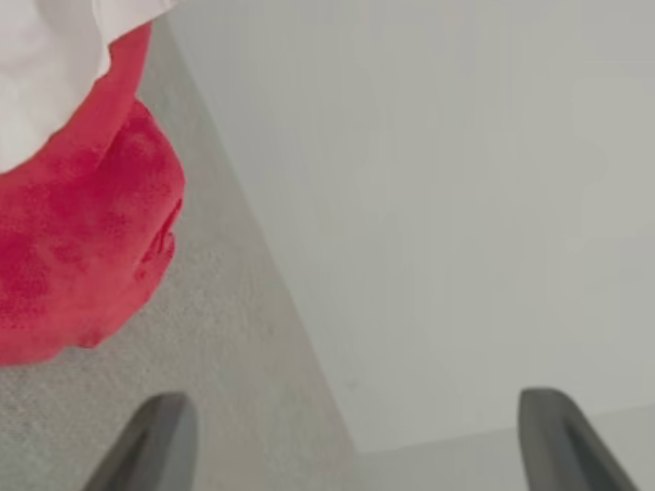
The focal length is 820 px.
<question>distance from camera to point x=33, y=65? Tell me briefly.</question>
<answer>About 204 millimeters.</answer>
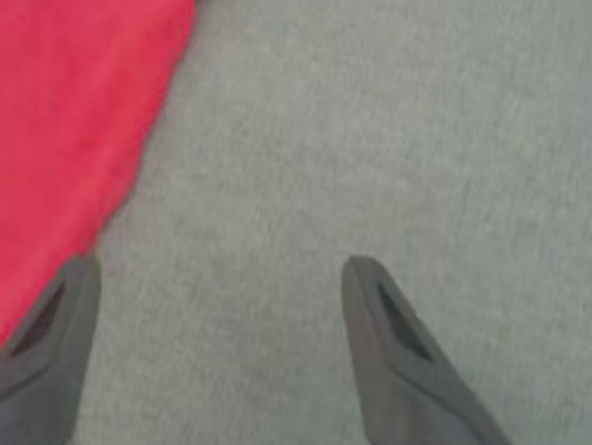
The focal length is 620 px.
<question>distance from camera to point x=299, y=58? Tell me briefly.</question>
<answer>About 258 millimeters.</answer>
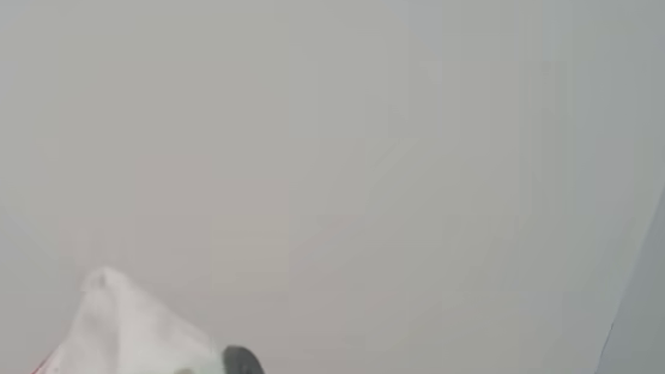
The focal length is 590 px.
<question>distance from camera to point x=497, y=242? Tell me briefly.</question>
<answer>About 480 millimeters.</answer>
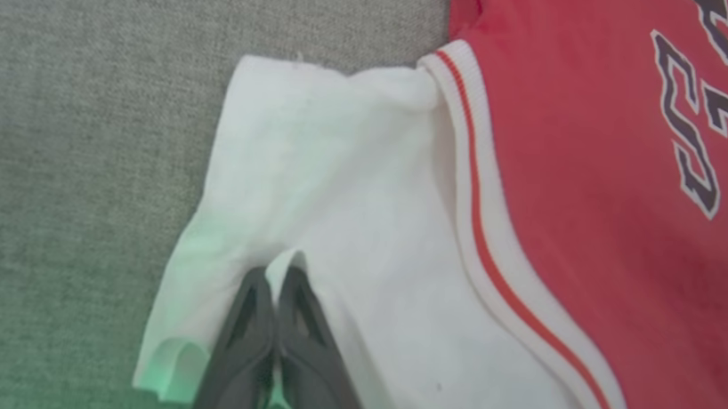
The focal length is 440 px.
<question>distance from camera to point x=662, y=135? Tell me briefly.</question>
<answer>About 160 millimeters.</answer>
